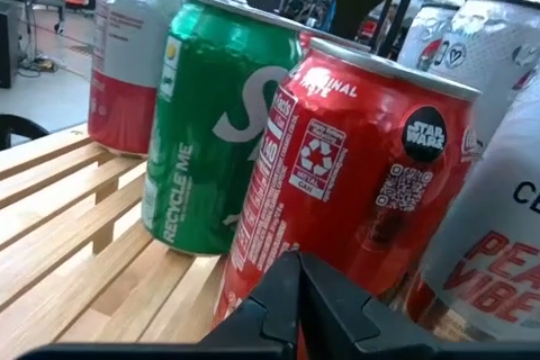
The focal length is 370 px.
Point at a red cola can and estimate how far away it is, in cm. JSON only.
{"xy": [354, 179], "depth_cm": 10.4}
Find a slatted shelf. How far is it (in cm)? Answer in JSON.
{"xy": [27, 214], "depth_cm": 19.5}
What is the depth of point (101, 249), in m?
0.187
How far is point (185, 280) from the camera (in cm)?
18.2
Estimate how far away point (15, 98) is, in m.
2.857
